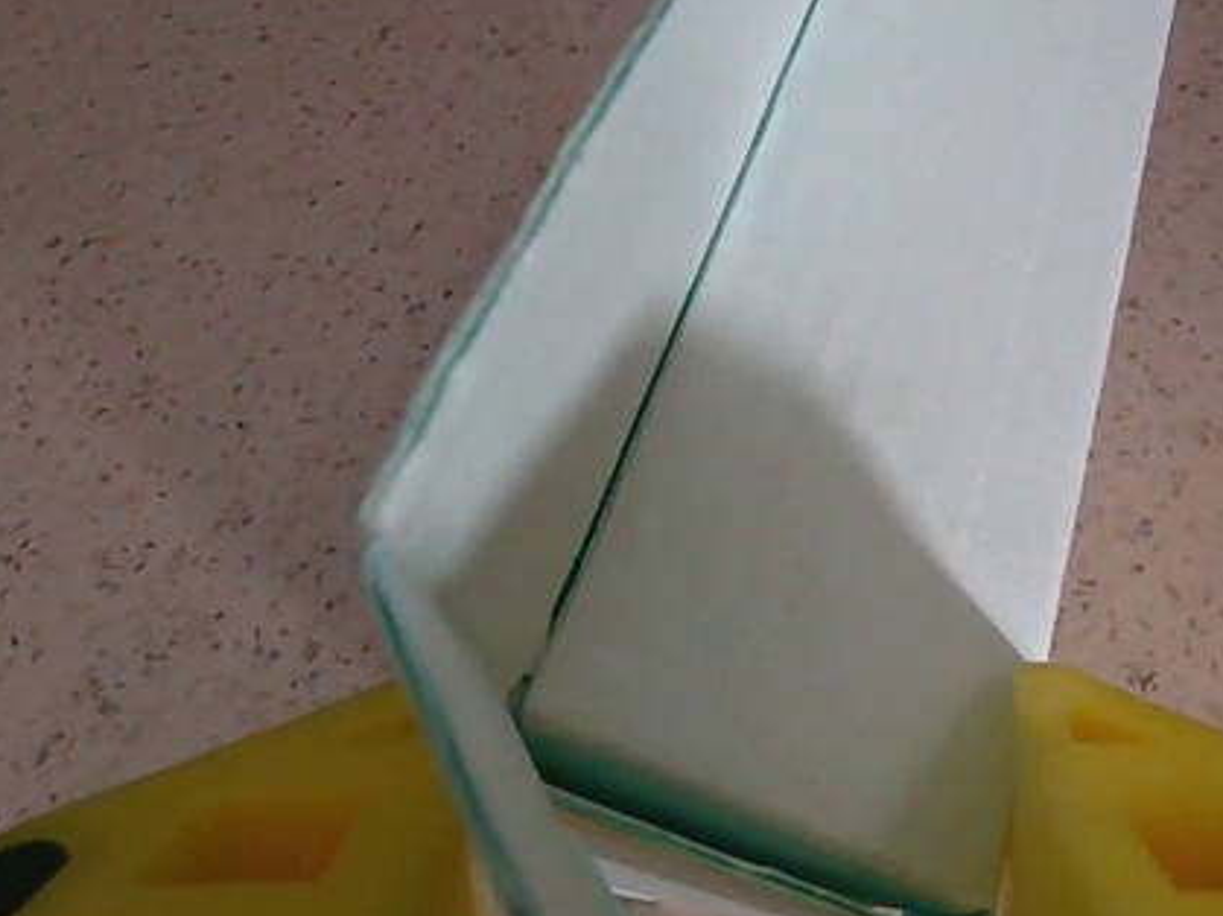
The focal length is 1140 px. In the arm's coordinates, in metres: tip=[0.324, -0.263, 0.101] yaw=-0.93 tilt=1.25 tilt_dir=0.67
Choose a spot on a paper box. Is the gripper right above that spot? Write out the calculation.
Paper box: at (722, 509)
Going straight down, the gripper lands at: (747, 733)
Error right in the picture ~ -0.001 m
Error up in the picture ~ 0.007 m
Picture right, in the arm's axes = (cos(yaw), sin(yaw)) = (cos(-0.93), sin(-0.93)) = (0.598, -0.802)
Picture up, in the arm's axes = (-sin(yaw), cos(yaw)) = (0.802, 0.598)
Move = error right * picture right + error up * picture up = -0.001 * (0.598, -0.802) + 0.007 * (0.802, 0.598) = (0.005, 0.005) m
Goal = tip + move = (0.324, -0.263) + (0.005, 0.005) = (0.329, -0.258) m
Distance to move = sqrt(0.005**2 + 0.005**2) = 0.007 m
Lined up (within 0.02 m)? 0.007 < 0.02, so yes
